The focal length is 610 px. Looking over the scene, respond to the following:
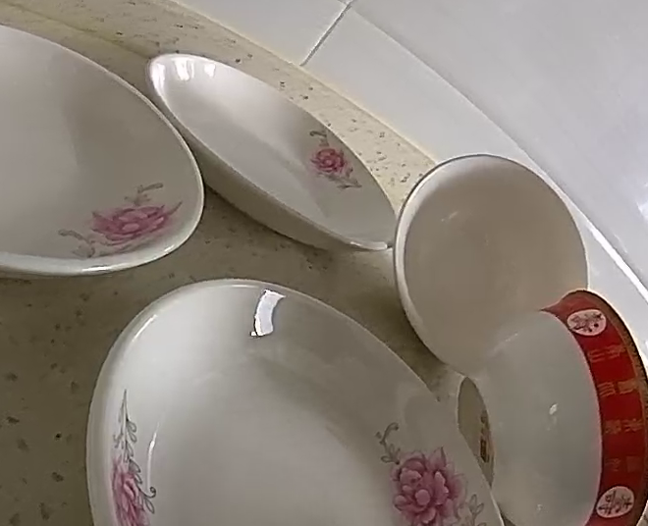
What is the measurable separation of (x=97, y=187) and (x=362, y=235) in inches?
5.67

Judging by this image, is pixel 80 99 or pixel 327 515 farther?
pixel 80 99

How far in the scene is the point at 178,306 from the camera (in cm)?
15.0

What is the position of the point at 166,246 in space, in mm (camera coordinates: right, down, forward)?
(-44, -5, 168)

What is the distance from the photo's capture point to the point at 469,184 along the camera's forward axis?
0.996ft

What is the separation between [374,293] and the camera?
1.011 ft

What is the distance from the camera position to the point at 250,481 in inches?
6.06

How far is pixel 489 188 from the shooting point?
30.4 centimetres

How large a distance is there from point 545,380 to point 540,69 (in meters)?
0.280

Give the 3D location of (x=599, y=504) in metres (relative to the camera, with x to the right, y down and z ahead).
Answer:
(0.107, 0.079, 0.197)

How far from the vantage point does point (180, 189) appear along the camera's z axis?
20.5cm

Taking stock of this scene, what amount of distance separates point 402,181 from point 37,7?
0.889 feet

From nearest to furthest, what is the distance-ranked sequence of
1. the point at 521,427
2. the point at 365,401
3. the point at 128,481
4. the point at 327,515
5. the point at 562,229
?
the point at 128,481, the point at 327,515, the point at 365,401, the point at 521,427, the point at 562,229

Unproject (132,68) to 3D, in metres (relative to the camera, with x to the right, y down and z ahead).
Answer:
(-0.102, -0.117, 0.327)

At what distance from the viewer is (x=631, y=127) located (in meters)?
0.454

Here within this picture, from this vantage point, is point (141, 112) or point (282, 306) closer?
point (282, 306)

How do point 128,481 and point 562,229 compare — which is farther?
point 562,229

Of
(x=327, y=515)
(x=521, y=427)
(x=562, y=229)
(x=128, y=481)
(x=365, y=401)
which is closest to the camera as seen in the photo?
(x=128, y=481)

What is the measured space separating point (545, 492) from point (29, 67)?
260 millimetres

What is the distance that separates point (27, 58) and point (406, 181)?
290 mm

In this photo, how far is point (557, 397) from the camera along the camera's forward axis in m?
0.218

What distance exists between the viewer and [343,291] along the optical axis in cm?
28.6

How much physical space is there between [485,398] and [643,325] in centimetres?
48.4
